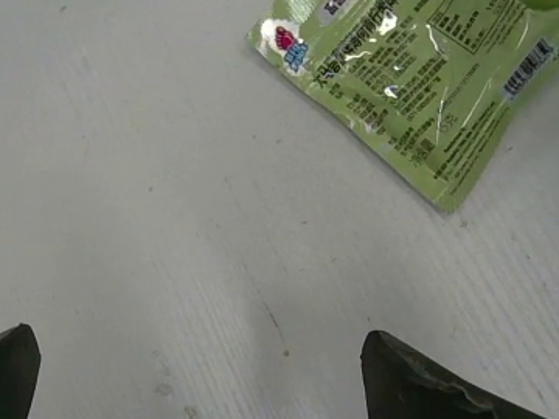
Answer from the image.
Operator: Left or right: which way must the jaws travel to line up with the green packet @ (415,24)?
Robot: right
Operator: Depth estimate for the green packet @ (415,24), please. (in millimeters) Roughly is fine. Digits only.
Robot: 223
